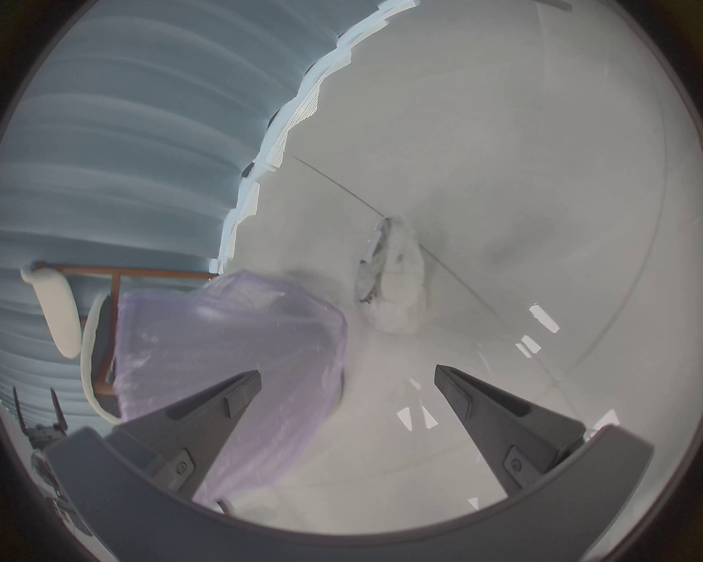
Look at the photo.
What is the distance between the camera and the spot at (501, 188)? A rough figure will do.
14 cm.
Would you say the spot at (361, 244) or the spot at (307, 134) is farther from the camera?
The spot at (307, 134).
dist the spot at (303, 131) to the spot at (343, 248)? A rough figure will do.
32 cm.
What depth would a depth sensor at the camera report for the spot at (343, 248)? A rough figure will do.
26 cm.
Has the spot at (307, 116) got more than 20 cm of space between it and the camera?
Yes.
